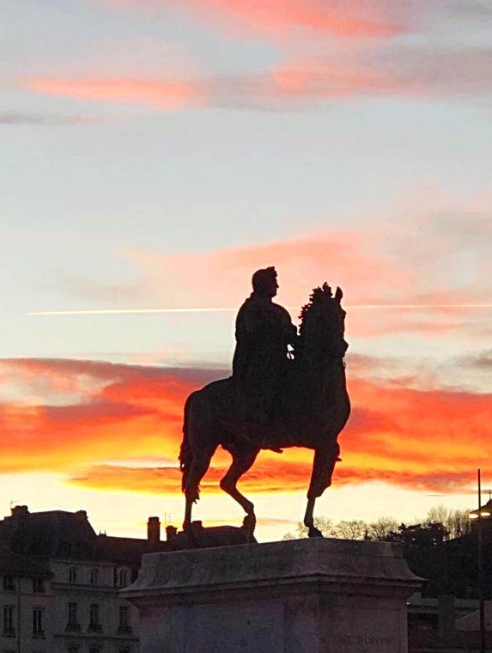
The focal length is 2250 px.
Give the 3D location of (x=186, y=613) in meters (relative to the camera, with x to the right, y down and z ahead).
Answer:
(-0.85, 4.11, 32.30)

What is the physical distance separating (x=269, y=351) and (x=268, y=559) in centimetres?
325

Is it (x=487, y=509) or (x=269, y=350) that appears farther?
(x=487, y=509)

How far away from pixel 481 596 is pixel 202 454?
27530 millimetres

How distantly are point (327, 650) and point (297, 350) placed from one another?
4655 mm

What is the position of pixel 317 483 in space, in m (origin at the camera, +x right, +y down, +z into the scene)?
(1.02, 2.25, 32.27)

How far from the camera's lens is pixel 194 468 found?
33.7 m

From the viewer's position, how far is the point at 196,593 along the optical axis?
32082 millimetres

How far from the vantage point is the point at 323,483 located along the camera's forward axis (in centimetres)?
3230

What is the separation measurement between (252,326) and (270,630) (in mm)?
4567

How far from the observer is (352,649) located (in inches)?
1209

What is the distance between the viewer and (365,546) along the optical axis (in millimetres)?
31190

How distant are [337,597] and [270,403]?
330 cm

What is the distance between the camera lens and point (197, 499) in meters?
33.9

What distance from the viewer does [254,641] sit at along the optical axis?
31.1 meters

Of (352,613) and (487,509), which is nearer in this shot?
(352,613)

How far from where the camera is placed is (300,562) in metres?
30.6

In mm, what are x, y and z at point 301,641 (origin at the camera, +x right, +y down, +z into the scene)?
(756, 4263, 30463)

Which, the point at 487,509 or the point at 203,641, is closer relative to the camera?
the point at 203,641

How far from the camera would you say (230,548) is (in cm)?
3171

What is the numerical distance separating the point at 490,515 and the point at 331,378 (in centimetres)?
2695
